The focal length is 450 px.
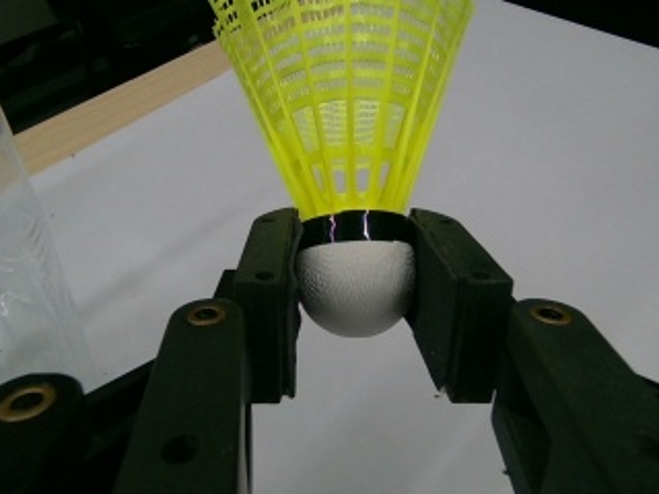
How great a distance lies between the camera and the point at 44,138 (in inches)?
13.66

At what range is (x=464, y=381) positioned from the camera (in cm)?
7.4

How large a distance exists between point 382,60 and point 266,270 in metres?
0.047

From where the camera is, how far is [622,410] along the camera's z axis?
2.06 inches

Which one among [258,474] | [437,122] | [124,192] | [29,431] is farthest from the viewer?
[437,122]

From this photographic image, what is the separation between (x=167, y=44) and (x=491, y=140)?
3.019 ft

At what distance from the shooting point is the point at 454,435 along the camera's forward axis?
0.615 feet

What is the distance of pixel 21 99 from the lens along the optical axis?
1.522 metres

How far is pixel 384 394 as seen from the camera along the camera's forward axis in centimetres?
19.9

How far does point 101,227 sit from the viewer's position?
0.267 metres

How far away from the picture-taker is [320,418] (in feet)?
0.635

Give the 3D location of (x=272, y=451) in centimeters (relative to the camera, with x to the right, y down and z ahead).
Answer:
(-2.4, 8.6, 18.6)

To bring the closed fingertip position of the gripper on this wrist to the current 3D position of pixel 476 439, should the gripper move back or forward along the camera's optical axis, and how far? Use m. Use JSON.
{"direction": "forward", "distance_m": 0.074}

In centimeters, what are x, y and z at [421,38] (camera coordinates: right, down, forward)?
(1.8, -4.2, 9.0)

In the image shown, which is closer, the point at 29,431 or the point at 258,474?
the point at 29,431

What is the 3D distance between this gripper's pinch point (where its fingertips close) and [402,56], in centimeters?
4.6

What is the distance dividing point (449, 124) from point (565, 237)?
11.5cm

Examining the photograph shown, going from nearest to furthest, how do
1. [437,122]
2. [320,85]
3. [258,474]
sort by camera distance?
[320,85], [258,474], [437,122]

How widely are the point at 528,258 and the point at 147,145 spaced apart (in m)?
0.259

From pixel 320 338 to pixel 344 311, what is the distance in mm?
135

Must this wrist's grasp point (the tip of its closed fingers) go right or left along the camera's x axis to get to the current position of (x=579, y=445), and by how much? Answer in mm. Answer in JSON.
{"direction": "right", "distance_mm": 20}

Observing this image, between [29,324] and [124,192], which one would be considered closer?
[29,324]

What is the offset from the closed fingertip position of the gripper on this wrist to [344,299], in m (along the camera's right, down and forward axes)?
(-0.005, 0.008, -0.027)

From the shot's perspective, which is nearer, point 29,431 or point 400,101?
point 29,431

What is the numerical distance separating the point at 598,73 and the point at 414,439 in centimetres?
32.3

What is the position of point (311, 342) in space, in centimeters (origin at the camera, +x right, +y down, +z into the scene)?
(-0.8, 4.6, 21.6)

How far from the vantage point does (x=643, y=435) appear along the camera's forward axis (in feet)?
0.161
